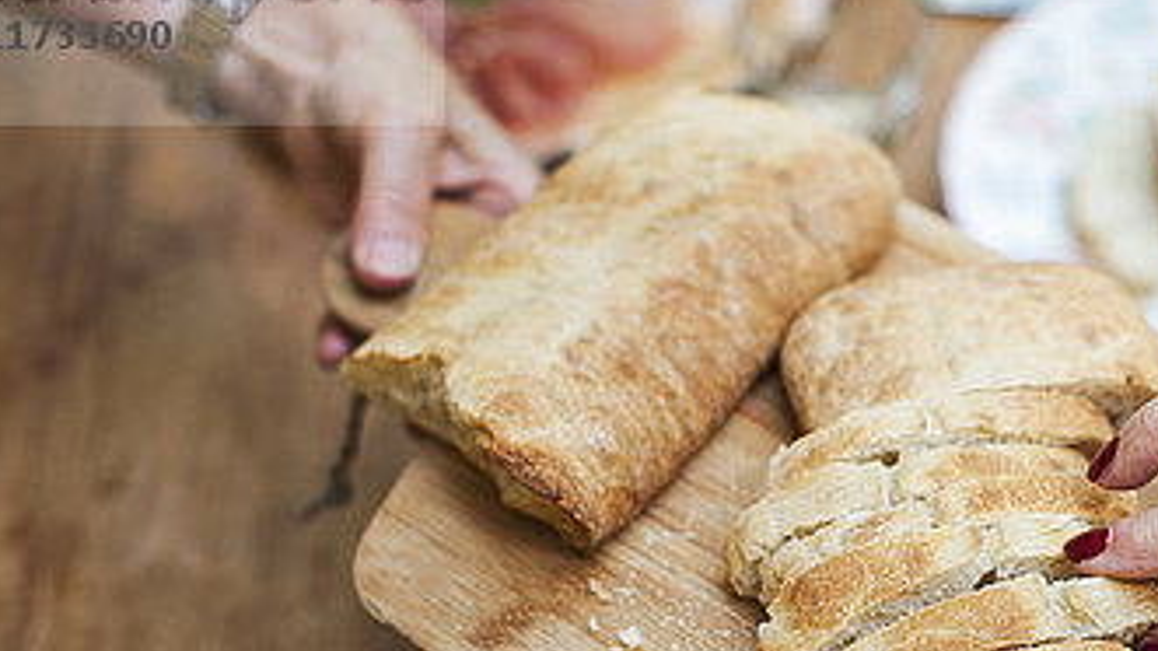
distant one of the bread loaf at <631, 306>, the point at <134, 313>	The point at <134, 313>
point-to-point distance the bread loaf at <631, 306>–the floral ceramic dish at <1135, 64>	34.7 cm
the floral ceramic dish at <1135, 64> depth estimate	100.6 cm
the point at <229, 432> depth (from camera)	88.8 cm
